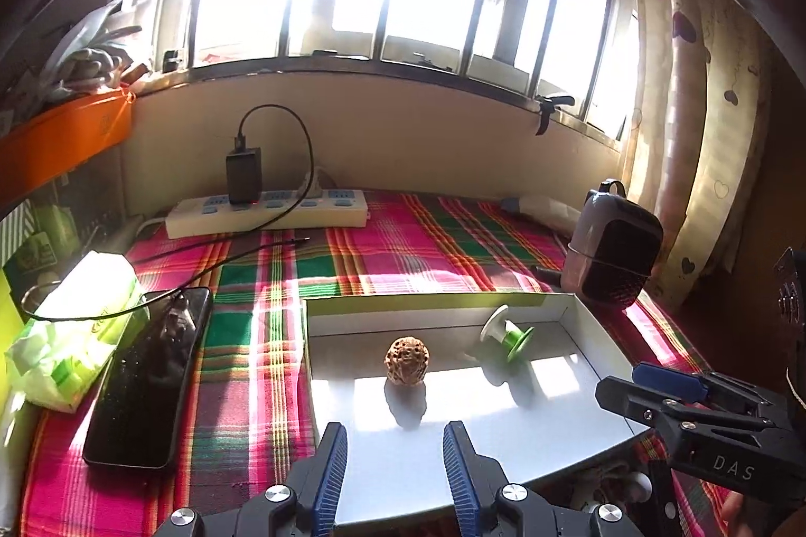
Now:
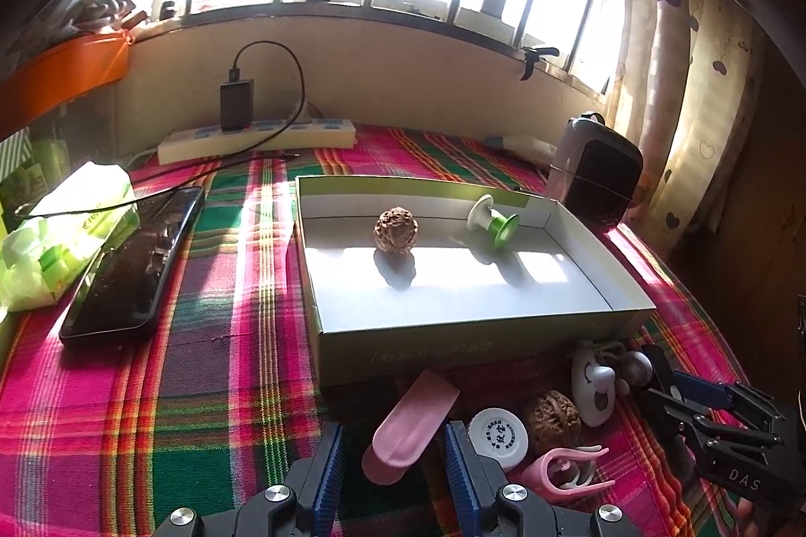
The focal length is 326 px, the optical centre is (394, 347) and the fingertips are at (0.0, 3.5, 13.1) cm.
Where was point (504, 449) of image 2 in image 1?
out of view
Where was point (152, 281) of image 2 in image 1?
[168, 413]
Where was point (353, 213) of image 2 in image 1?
[364, 329]
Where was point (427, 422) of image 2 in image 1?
out of view
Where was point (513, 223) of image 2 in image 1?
[528, 337]
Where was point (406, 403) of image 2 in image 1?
out of view
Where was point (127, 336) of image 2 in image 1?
[150, 472]
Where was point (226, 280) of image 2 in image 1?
[239, 414]
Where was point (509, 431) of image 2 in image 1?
out of view
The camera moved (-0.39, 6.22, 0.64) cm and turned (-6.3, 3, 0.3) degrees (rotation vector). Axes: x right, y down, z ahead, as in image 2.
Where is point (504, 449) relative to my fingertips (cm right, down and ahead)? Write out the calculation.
In image 1: out of view, so can't triangulate
Estimated depth ≈ 11.8 cm
Right of the camera ≈ 4.3 cm
Down from the camera ≈ 4.0 cm
Offset = (right, down, depth) − fingertips = (4.3, 4.0, 11.8) − (0.0, 3.5, 13.1) = (4.3, 0.5, -1.3) cm
Would closing now pinch that exact spot? maybe
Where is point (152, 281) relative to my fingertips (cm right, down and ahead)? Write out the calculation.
In image 1: (168, 413)
Lens distortion: too large to triangulate
Estimated depth ≈ 15.0 cm
Right of the camera ≈ -14.2 cm
Down from the camera ≈ -3.9 cm
Offset = (right, down, depth) − fingertips = (-14.2, -3.9, 15.0) − (0.0, 3.5, 13.1) = (-14.2, -7.4, 1.9) cm
Would closing now pinch that exact spot? no
